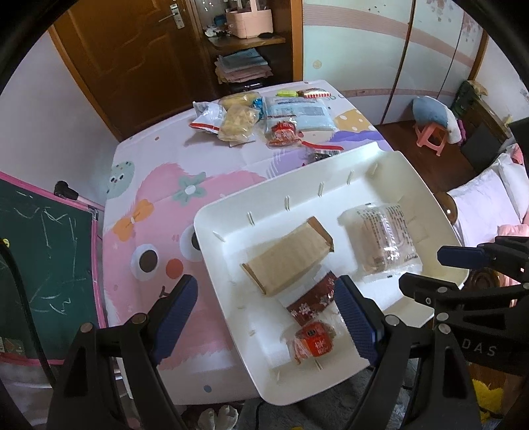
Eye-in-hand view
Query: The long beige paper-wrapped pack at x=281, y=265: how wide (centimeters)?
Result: About 6.0 centimeters across.
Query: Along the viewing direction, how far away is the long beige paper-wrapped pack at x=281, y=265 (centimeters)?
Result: The camera is 27.7 centimeters from the long beige paper-wrapped pack at x=281, y=265.
